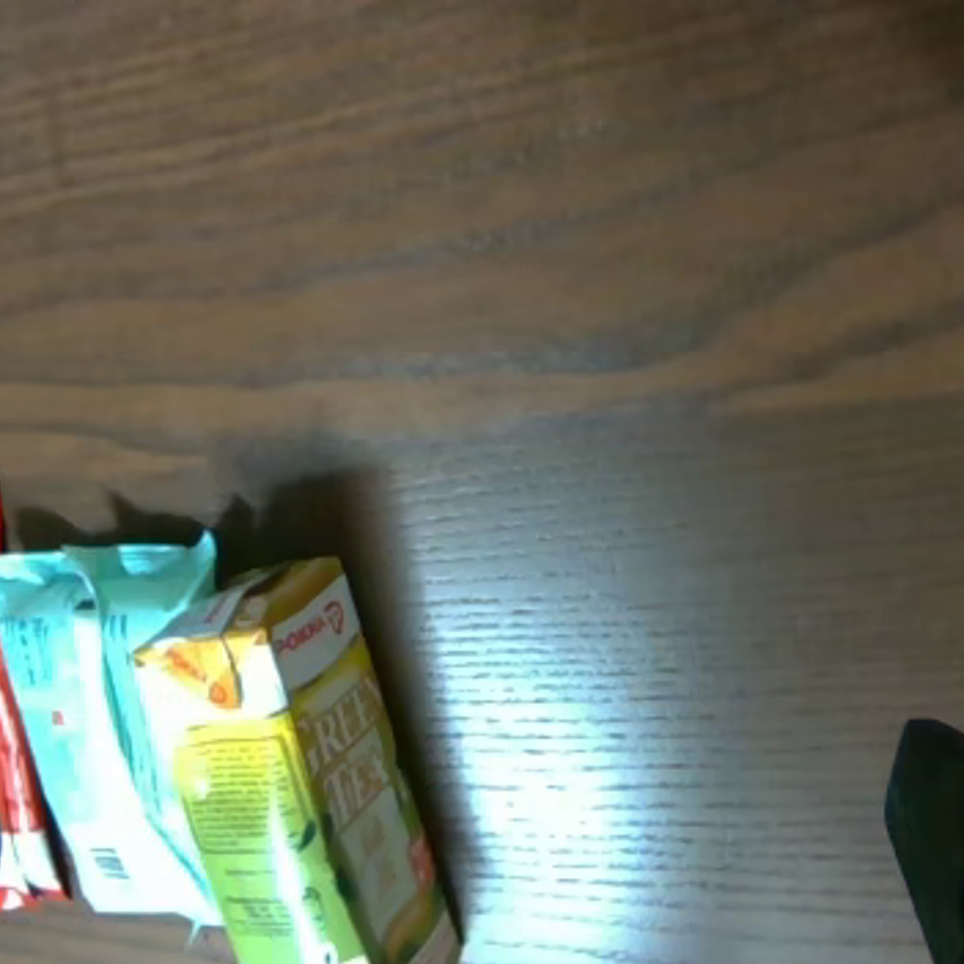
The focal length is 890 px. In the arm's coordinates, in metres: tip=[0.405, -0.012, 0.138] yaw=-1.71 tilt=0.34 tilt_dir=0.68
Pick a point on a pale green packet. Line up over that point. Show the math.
Pale green packet: pixel (141, 877)
Spot straight below the gripper: (563, 517)
Offset right in the image ≈ -0.122 m
Offset up in the image ≈ -0.117 m
Image right, in the arm's axes = (cos(yaw), sin(yaw)) = (cos(-1.71), sin(-1.71)) = (-0.139, -0.990)
Image up, in the arm's axes = (-sin(yaw), cos(yaw)) = (0.990, -0.139)
Move = offset right × image right + offset up × image up = -0.122 × (-0.139, -0.990) + (-0.117) × (0.990, -0.139) = (-0.099, 0.137) m
New position = tip + move = (0.405, -0.012) + (-0.099, 0.137) = (0.306, 0.125) m
Length of the move = √((-0.099)² + 0.137²) = 0.169 m
Lined up before the move (within 0.02 m)? 0.169 ≥ 0.02, so no
